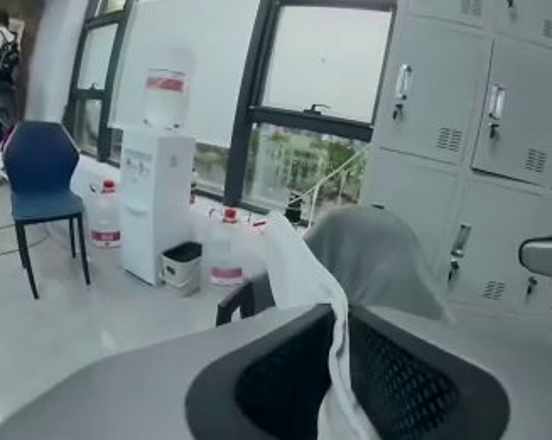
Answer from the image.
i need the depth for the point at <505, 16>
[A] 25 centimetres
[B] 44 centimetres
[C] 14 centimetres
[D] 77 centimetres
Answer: B
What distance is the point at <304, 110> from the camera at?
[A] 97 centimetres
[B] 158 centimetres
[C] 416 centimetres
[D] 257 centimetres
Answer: B
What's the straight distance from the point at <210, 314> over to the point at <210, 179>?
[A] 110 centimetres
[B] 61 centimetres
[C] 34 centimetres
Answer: A
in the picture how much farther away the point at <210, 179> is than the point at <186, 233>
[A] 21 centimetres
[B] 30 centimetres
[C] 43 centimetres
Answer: C
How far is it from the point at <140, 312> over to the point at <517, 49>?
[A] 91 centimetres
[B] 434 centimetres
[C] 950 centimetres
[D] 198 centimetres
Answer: D
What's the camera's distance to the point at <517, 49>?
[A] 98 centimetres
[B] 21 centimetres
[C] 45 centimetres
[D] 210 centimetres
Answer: C
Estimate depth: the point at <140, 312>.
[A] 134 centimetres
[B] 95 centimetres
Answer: A
